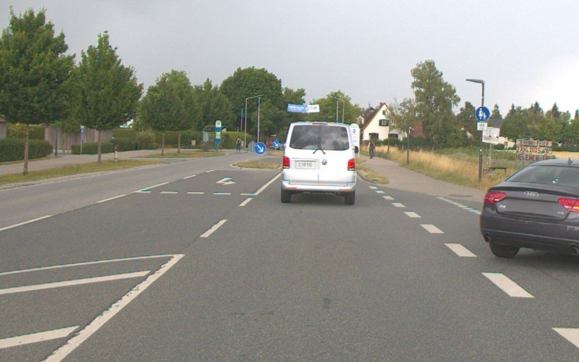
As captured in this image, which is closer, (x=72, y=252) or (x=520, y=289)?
(x=520, y=289)

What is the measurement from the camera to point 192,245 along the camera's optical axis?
12.0m

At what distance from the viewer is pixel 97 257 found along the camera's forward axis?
10907 millimetres

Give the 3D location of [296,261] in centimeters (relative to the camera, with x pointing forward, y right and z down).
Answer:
(1054, 9, 96)

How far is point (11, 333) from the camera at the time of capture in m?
6.63

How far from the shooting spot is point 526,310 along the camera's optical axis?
7638mm

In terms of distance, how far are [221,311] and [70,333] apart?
1.37 meters

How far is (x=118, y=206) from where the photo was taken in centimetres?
1861

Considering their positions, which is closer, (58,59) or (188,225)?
(188,225)

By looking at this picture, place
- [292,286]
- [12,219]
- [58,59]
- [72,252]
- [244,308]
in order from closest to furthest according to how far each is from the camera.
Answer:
[244,308], [292,286], [72,252], [12,219], [58,59]

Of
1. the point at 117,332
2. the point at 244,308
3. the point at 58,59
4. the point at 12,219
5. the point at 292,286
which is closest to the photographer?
the point at 117,332

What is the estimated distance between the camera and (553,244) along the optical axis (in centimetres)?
990

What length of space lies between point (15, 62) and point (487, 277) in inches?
1233

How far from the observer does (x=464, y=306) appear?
7.82m

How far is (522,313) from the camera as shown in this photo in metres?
7.53

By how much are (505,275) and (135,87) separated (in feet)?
138

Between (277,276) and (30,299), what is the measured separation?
2.70 m

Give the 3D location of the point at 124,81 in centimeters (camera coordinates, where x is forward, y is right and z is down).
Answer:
(4998, -984, -567)

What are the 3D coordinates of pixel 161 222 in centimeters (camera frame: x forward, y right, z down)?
(1531, -232, 72)

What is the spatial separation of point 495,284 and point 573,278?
127 cm

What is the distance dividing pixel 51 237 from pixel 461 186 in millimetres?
21682

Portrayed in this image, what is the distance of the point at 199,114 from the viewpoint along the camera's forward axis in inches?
3013

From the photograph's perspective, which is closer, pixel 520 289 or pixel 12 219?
pixel 520 289
